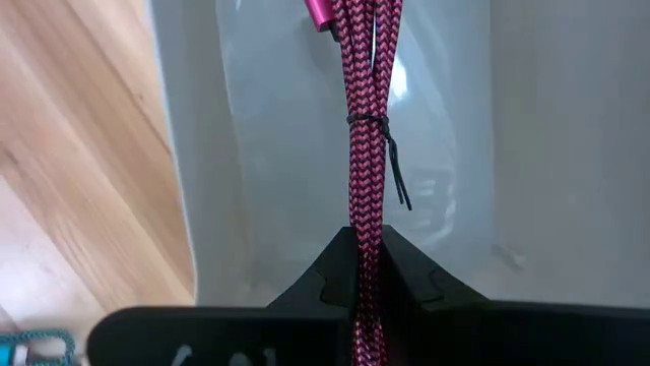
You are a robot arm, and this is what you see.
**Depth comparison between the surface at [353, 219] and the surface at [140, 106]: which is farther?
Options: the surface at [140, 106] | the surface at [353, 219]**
the surface at [140, 106]

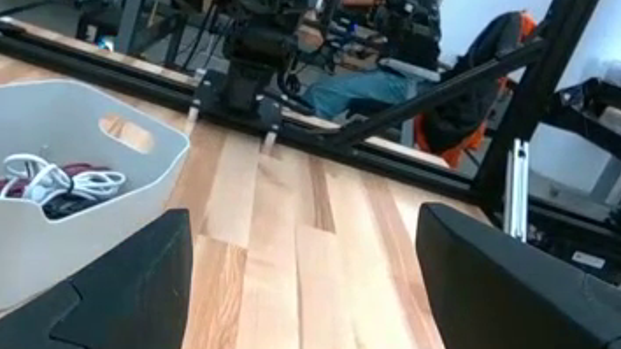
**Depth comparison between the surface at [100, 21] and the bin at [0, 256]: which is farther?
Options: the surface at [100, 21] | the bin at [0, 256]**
the surface at [100, 21]

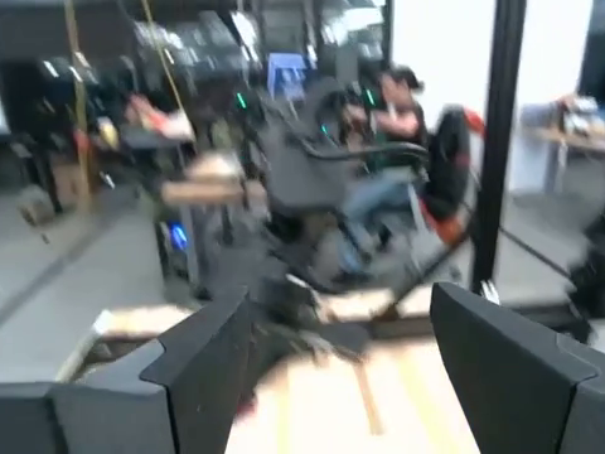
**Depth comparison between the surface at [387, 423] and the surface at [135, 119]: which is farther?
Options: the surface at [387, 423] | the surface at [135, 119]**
the surface at [135, 119]

